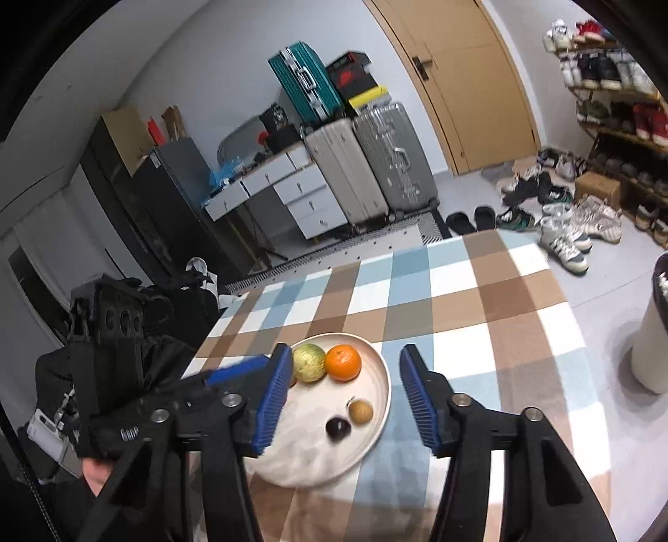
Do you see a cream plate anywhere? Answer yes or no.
Yes

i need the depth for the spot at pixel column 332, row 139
Roughly 1.51 metres from the viewpoint.

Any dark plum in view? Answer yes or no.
Yes

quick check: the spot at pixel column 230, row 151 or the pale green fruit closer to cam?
That would be the pale green fruit.

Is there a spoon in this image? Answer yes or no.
No

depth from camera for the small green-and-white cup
I can't tell, because I don't see any small green-and-white cup.

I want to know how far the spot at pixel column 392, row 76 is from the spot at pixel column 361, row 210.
I'd say 1.39 metres.

